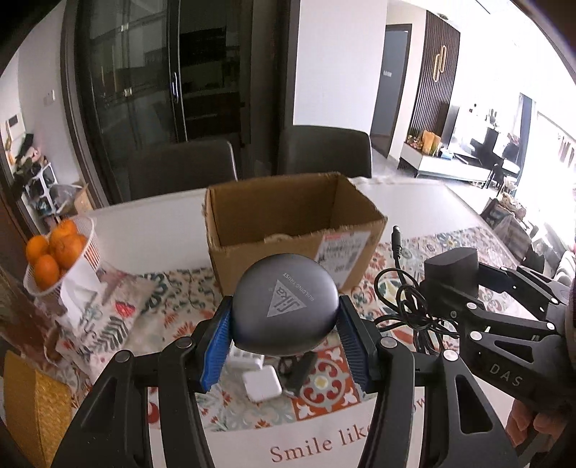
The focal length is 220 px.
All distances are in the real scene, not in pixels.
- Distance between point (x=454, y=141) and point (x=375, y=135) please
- 4.9 feet
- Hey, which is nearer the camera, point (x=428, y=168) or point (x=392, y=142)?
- Point (x=428, y=168)
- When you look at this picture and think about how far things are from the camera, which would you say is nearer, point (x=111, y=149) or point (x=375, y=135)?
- Point (x=111, y=149)
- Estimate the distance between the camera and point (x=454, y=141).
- 7.6 feet
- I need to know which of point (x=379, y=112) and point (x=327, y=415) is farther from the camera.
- Point (x=379, y=112)
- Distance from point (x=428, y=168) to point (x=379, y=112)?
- 5.2 feet
